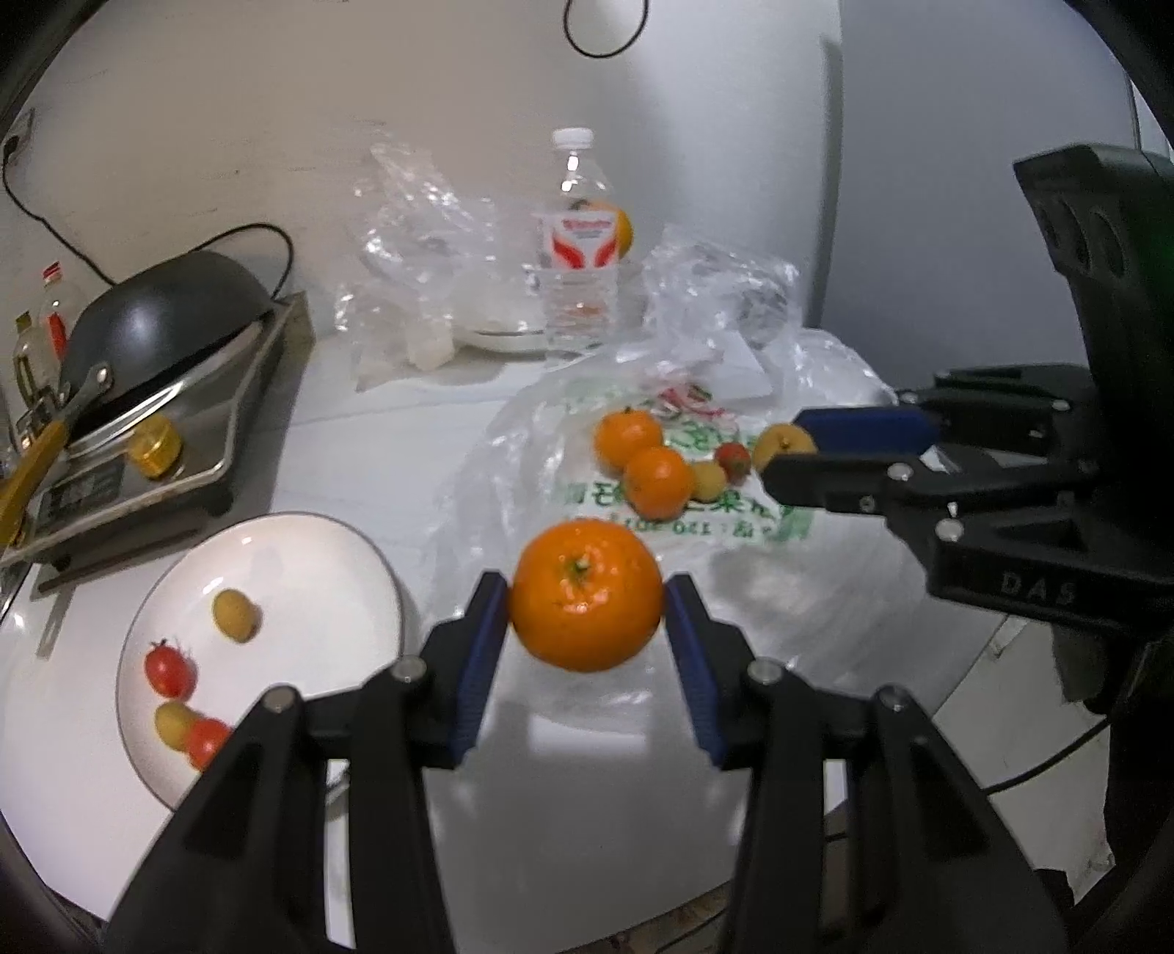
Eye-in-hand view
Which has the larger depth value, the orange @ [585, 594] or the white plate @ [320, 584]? The white plate.
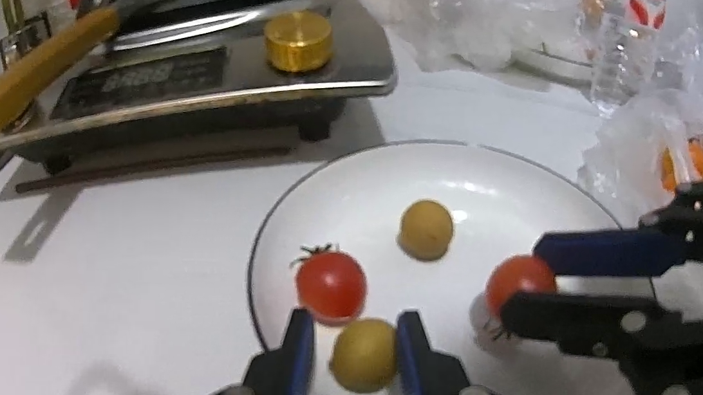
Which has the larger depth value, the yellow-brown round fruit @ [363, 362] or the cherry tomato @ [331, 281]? The cherry tomato.
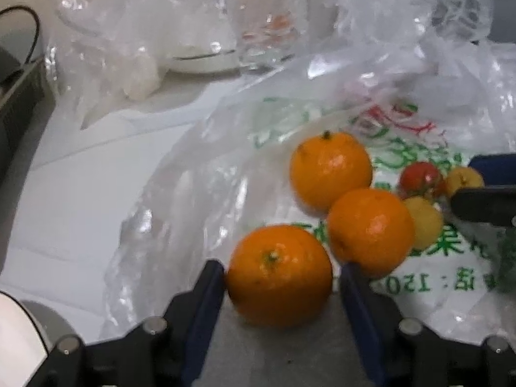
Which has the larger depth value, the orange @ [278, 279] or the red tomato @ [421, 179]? The red tomato.
